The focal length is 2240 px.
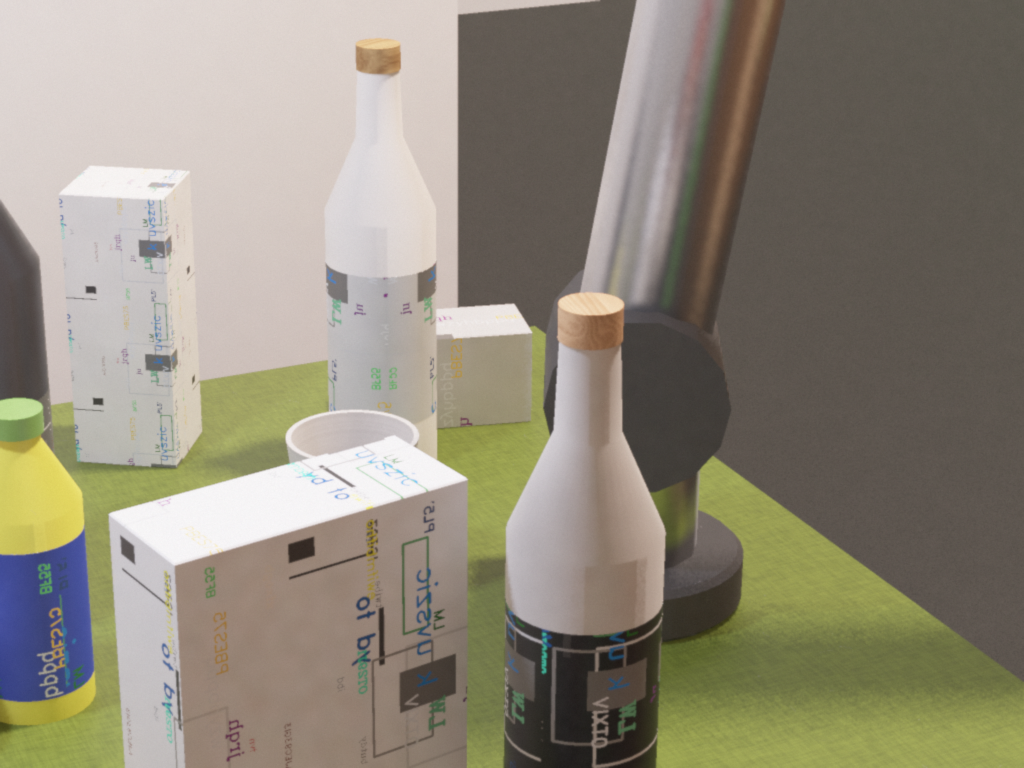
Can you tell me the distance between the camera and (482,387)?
5.397 feet

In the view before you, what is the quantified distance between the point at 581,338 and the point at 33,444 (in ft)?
1.177

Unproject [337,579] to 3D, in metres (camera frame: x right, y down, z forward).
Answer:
(-0.080, 0.090, 1.033)

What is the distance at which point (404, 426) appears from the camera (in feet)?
4.579

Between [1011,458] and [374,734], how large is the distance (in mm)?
2593

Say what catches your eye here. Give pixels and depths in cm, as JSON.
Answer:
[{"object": "box", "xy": [131, 315], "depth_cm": 154.0}]

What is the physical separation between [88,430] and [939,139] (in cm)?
390.1

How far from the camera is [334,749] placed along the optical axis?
1.065m

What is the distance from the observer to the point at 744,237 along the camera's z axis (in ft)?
14.863

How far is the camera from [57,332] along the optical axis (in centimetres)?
186.2

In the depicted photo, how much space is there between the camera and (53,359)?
1869 millimetres

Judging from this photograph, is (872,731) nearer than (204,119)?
Yes

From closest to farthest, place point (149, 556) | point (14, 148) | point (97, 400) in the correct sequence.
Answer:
1. point (149, 556)
2. point (97, 400)
3. point (14, 148)

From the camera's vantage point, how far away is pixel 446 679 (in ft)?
3.589

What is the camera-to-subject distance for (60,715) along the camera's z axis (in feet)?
4.139

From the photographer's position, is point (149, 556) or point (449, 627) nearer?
point (149, 556)

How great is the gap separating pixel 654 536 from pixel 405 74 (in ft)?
3.094

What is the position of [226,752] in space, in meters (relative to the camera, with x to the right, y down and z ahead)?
(-0.131, 0.169, 1.026)
